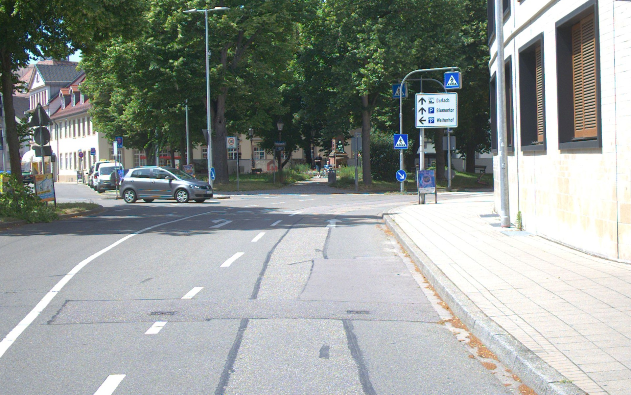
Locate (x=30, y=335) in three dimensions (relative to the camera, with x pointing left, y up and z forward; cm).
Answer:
(261, -130, 1037)

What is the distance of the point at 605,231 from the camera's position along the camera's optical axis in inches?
629

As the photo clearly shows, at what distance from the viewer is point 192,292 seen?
13.9 metres

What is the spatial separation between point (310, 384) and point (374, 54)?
5630 centimetres

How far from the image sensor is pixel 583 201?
1740cm

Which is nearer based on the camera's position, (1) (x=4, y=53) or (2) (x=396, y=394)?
(2) (x=396, y=394)

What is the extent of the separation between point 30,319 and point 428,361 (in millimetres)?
4540

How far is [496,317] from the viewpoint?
10521 millimetres

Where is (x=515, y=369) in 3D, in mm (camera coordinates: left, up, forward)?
(-1537, -1328, 8561)

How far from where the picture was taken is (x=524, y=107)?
2410cm

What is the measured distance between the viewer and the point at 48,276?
15998 mm

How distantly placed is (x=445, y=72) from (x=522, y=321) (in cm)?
5495

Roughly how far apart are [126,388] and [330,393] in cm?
141

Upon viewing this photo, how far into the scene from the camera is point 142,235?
25203 millimetres

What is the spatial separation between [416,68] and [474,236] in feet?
134

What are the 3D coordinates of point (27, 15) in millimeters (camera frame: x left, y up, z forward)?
(9489, 5831, 37314)

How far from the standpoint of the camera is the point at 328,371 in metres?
8.55

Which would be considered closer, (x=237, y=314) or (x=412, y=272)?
(x=237, y=314)

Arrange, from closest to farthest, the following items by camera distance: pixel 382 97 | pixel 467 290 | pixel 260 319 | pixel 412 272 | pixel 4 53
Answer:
pixel 260 319, pixel 467 290, pixel 412 272, pixel 4 53, pixel 382 97

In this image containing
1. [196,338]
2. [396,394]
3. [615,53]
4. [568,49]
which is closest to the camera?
[396,394]

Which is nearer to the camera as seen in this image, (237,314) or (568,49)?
(237,314)

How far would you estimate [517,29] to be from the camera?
24.8m

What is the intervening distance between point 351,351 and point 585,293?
136 inches
